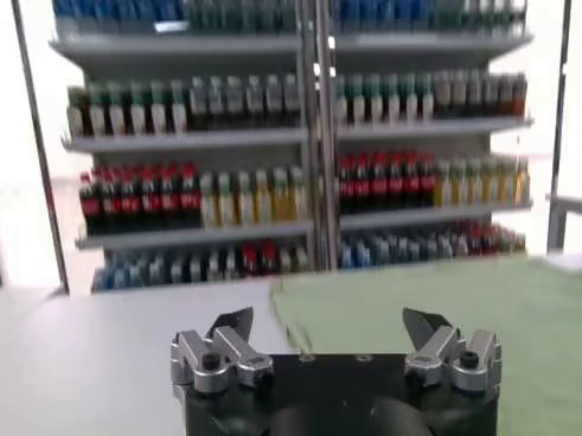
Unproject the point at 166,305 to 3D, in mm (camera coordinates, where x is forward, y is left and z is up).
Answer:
(556, 176, -123)

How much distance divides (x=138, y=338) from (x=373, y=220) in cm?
108.4

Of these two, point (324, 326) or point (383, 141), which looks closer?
point (324, 326)

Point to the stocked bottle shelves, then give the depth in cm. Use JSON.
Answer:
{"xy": [304, 178], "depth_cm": 146.3}

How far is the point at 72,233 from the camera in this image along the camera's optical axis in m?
1.874

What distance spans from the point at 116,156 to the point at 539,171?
7.525ft

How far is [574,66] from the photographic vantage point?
7.121 ft

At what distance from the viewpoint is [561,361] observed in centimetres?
37.1

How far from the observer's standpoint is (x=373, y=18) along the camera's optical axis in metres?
1.301

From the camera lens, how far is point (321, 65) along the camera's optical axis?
4.333ft

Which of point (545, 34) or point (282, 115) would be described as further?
point (545, 34)

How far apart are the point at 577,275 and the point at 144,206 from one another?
1.176 metres

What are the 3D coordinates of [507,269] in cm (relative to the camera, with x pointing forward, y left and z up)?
(57.9, -32.9, -7.8)

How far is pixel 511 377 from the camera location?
35.5cm

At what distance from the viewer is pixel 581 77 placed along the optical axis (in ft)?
7.201

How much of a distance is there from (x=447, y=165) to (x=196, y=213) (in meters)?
0.933

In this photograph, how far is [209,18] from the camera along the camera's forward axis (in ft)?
4.027
